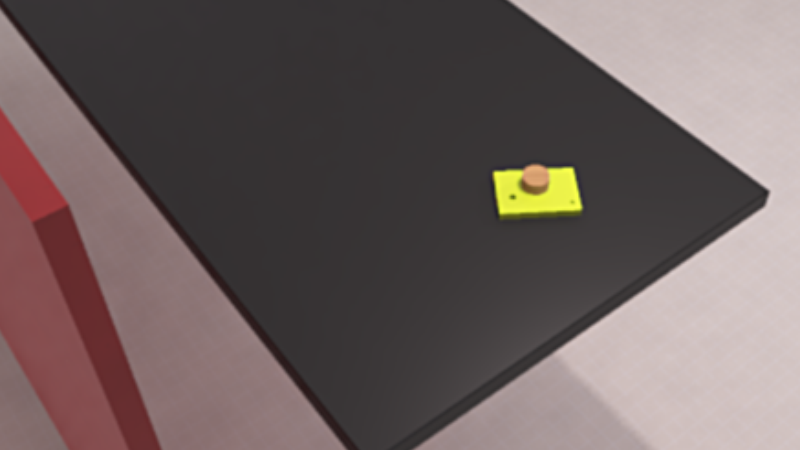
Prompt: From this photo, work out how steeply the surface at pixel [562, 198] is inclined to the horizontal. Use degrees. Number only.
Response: 1

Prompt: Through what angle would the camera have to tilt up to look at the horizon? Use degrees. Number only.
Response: 49

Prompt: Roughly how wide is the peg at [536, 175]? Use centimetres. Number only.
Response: 3.2

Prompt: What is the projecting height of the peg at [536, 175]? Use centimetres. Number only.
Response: 1.6

